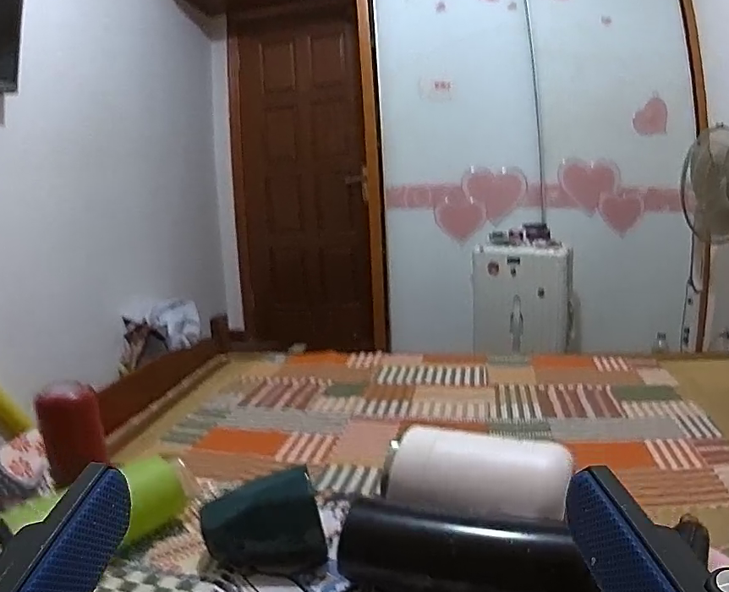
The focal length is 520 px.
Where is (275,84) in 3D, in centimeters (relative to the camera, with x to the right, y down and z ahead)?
(-51.2, -124.7, 286.3)

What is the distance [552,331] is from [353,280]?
4.518 feet

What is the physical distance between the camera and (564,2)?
77.04 inches

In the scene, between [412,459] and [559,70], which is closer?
[412,459]

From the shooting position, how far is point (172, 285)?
246.5 cm

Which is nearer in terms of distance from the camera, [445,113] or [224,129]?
[445,113]

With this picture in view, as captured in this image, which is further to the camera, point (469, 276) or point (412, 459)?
point (469, 276)

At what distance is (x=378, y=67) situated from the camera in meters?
2.187

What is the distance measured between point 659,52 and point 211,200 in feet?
8.183

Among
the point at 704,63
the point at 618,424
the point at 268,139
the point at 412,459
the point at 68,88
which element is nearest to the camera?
the point at 412,459

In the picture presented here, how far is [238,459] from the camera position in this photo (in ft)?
3.004

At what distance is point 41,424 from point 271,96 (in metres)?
2.815

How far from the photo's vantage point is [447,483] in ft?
1.157

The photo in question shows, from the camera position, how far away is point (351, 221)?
2920mm

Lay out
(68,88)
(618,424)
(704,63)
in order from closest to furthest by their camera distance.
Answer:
(618,424) < (68,88) < (704,63)

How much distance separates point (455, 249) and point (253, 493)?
78.93 inches

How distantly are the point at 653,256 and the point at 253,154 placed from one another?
222.6 centimetres

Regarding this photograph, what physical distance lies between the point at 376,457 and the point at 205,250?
221.9 centimetres

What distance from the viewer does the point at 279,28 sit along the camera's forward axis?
2.796 metres

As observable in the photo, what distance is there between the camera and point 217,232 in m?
2.999

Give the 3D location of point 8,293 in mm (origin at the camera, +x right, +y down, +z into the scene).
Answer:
(-1122, -25, 1380)

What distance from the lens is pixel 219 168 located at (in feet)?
9.796

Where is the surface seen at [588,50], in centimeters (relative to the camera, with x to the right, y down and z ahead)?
(99.2, -109.6, 198.3)
